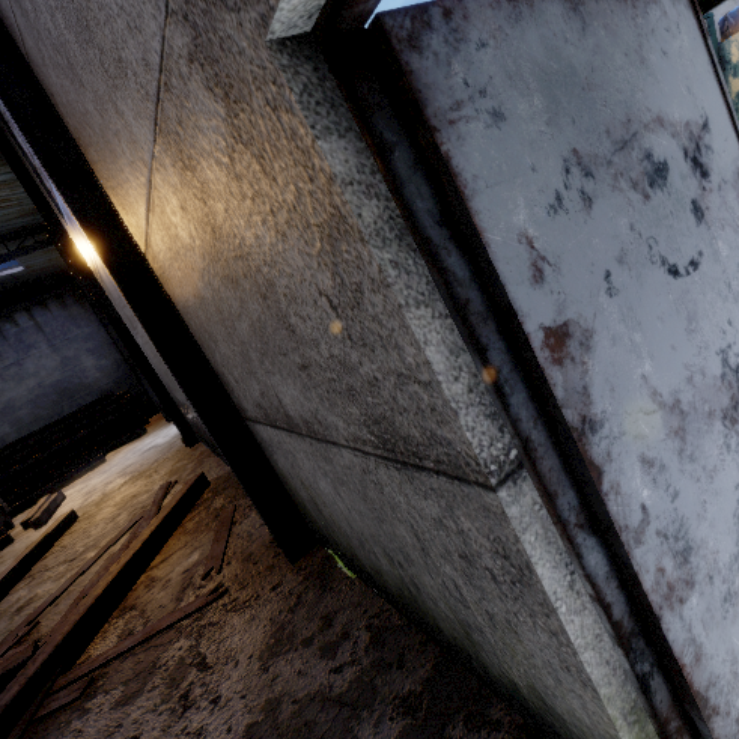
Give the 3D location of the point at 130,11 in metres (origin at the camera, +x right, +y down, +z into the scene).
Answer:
(-0.65, -0.99, 1.33)

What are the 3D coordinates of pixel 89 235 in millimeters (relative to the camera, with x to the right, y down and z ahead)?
(-1849, -899, 3302)

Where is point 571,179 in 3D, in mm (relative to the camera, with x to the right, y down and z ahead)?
(487, -457, 1108)

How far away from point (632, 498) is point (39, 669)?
15.1 ft

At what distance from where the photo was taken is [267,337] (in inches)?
76.8

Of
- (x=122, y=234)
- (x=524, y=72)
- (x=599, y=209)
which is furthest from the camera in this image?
(x=122, y=234)

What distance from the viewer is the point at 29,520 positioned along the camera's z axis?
1182 centimetres

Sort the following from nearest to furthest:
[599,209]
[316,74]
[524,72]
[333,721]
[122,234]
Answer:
[316,74]
[524,72]
[599,209]
[333,721]
[122,234]

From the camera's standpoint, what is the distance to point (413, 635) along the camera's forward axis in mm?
2515

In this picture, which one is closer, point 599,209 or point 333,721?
point 599,209

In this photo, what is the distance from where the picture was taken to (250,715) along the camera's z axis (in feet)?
8.61

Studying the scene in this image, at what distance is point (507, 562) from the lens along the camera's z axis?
3.97 ft

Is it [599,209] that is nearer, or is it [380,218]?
[380,218]

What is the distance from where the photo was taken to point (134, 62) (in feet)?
4.97

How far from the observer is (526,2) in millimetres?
1065

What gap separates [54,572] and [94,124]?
6.85 metres

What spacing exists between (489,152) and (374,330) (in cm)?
47

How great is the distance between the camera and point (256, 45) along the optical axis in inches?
35.8

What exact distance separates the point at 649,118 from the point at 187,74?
1240mm

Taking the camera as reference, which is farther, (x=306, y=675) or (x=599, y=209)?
(x=306, y=675)

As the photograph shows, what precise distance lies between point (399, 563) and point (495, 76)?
6.10 feet

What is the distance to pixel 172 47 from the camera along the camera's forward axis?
1.23m

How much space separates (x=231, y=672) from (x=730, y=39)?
14.3 metres
